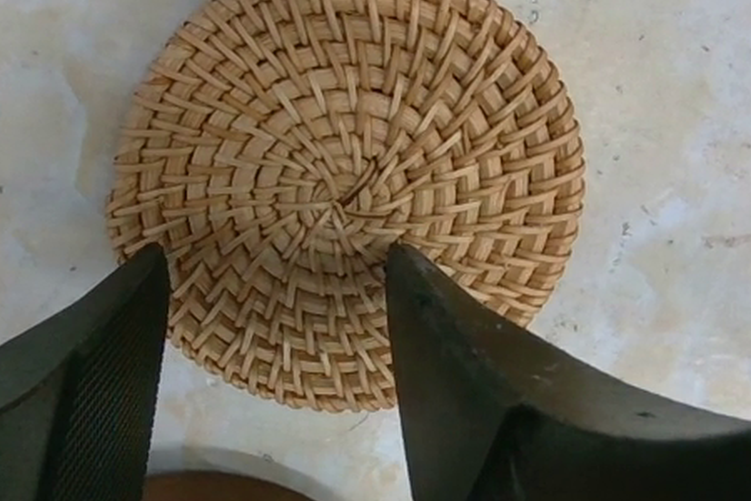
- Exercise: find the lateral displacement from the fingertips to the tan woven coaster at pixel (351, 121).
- right: 0.015 meters
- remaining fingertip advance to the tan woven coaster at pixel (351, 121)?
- 0.019 meters
